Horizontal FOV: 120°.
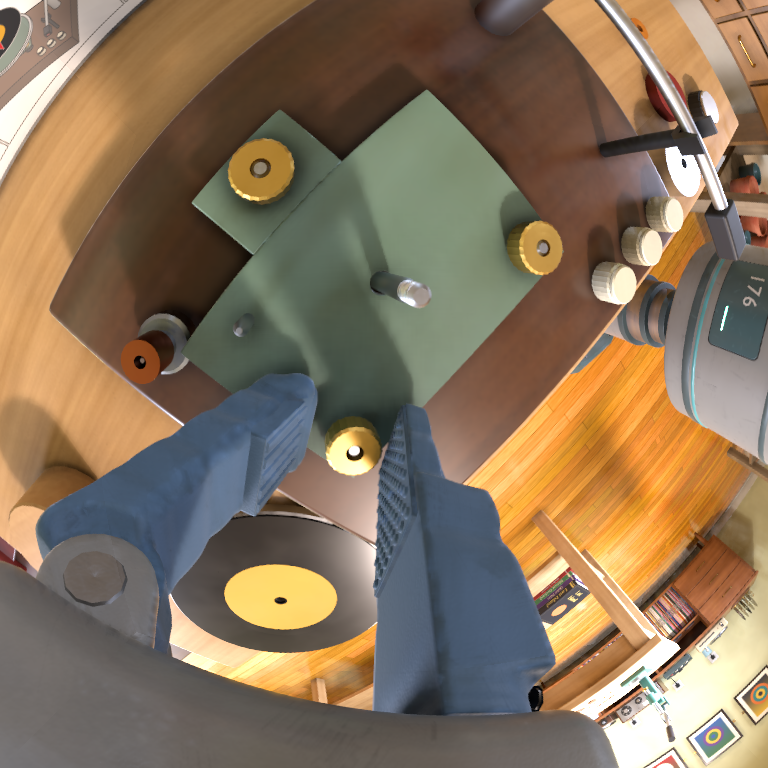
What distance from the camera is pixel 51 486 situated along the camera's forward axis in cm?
15.2

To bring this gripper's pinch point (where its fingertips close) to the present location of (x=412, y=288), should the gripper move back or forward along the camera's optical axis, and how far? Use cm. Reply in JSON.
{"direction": "back", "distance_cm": 5.8}

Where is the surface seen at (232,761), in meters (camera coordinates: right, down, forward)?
(-0.012, 0.030, 0.016)

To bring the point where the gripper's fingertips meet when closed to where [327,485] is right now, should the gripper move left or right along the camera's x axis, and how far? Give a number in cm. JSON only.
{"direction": "left", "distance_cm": 2.9}

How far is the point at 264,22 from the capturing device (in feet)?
0.385

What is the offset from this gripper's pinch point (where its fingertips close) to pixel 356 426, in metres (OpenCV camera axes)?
(-0.011, -0.006, -0.014)

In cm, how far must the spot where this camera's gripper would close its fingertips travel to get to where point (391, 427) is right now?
0.5

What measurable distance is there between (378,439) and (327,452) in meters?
0.019

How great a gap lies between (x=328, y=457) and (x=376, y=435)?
19mm

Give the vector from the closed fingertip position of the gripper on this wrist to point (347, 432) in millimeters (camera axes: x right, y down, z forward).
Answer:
(-15, -4, -15)

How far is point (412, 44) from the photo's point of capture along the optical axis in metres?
0.108

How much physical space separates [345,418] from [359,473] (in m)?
0.021

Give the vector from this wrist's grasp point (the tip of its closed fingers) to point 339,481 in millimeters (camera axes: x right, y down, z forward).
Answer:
(-23, 26, 28)

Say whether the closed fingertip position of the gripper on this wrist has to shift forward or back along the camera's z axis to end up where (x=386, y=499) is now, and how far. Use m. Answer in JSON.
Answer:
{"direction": "back", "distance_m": 0.033}

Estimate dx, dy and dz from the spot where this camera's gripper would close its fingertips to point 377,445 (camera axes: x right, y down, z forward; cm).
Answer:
(-0.4, 0.1, -1.1)

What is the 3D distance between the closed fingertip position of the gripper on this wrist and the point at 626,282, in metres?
0.138

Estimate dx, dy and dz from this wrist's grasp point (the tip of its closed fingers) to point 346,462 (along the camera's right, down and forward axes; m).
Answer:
(-0.016, 0.008, -0.011)

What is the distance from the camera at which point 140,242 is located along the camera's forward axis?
0.116 meters

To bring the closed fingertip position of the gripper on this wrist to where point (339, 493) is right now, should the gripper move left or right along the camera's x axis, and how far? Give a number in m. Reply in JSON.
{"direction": "left", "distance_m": 0.024}

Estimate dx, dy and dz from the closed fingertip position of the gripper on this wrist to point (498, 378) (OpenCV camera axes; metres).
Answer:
(0.053, -0.024, 0.027)
